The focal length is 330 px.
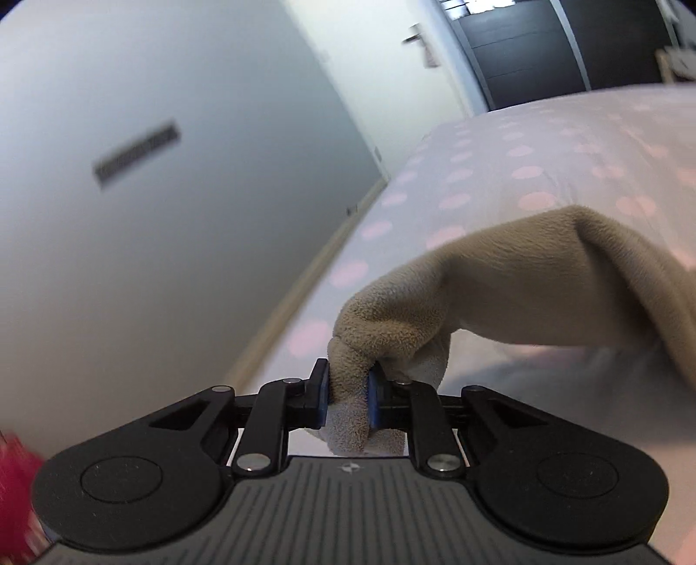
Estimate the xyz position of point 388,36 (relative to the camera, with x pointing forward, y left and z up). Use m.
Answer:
(1.699, -0.253, 1.726)

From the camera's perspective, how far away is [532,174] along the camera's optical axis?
0.509 meters

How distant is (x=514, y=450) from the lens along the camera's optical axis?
6.1 cm

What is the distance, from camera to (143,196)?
986mm

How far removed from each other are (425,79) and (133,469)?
2.391 meters

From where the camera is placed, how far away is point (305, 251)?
5.434ft

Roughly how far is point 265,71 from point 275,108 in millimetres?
253

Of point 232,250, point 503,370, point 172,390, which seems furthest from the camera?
point 232,250

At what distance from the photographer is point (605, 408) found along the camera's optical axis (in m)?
0.177

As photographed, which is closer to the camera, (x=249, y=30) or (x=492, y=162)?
(x=492, y=162)

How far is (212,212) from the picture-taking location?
1230 mm

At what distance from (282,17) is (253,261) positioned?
1.719 metres

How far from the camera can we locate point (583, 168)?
0.444m

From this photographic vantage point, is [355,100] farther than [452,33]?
Yes

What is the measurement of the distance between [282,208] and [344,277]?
114.2cm

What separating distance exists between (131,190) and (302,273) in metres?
0.924

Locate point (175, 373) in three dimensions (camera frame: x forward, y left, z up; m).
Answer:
(1.048, 0.643, -0.303)

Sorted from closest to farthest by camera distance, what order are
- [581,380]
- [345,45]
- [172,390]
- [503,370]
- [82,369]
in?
[581,380], [503,370], [82,369], [172,390], [345,45]

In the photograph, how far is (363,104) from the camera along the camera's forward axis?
2.133 metres

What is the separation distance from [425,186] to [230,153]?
1017 millimetres

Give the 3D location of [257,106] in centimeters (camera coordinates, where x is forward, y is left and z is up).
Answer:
(143.1, 47.8, 94.6)

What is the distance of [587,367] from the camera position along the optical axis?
212mm

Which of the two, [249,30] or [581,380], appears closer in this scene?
[581,380]
